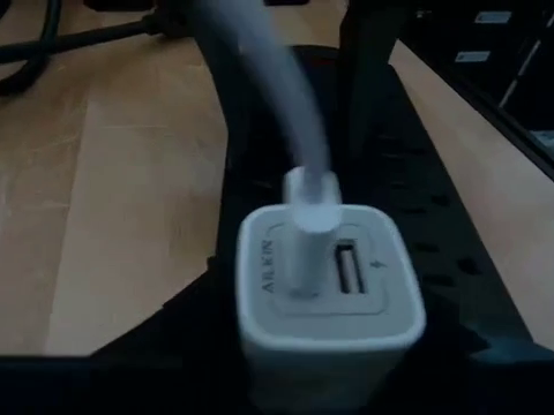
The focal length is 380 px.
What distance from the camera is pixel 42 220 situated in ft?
0.50

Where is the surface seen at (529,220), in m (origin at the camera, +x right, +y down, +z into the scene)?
(0.121, 0.006, 0.183)

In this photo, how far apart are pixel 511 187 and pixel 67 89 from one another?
0.26 m

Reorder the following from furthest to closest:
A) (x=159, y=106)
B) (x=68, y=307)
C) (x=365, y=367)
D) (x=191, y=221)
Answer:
(x=159, y=106) > (x=191, y=221) > (x=68, y=307) > (x=365, y=367)

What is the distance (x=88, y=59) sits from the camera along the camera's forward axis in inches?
10.10

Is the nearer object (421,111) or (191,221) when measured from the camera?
(191,221)

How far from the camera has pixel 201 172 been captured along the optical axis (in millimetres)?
185

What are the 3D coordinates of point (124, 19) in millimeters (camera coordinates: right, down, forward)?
(-130, -160, 310)

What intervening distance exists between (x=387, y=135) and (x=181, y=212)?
0.354 feet

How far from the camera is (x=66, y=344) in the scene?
0.393 feet

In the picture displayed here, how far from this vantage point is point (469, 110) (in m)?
0.25

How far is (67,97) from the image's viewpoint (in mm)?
219

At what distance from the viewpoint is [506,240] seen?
0.17m

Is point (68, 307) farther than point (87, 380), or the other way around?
point (68, 307)

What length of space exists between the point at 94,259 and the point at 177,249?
3.2 centimetres

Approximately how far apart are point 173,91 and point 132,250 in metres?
0.13

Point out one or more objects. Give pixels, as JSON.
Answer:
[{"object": "thin whitish USB cable", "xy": [268, 80]}]

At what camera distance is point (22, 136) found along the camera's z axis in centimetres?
19.0
